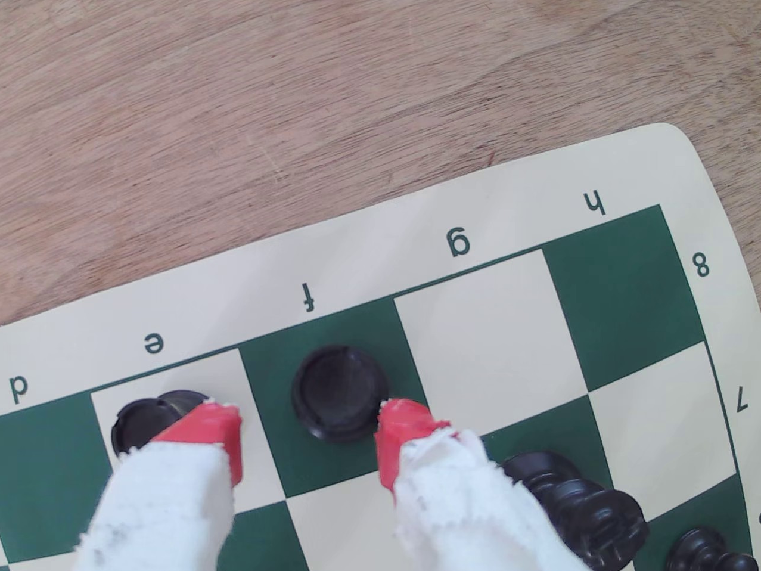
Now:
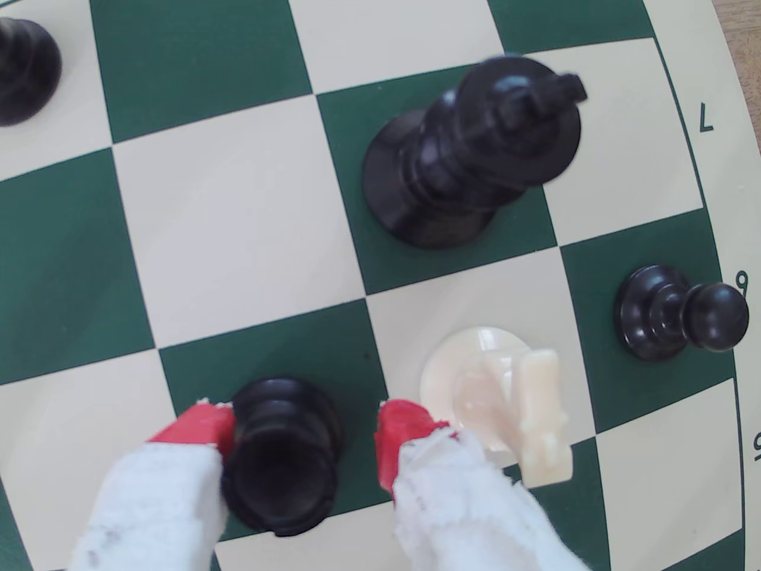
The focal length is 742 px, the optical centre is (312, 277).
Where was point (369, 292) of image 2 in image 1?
out of view
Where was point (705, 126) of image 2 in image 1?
[741, 405]
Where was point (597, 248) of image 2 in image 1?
[653, 525]
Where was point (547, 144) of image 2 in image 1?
[621, 550]
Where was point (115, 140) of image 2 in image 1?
[287, 494]
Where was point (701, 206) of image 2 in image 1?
[734, 471]
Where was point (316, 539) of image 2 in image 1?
out of view
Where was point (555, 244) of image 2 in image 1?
hidden
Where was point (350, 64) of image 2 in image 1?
[469, 419]
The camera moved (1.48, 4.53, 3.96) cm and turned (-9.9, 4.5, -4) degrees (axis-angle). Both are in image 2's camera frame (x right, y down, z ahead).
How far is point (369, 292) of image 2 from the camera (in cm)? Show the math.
Same point in image 1: out of view, so can't triangulate
Depth ≈ 13.1 cm
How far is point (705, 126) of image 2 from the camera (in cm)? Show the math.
Same point in image 1: (741, 405)
Lens distortion: too large to triangulate
Depth ≈ 13.5 cm
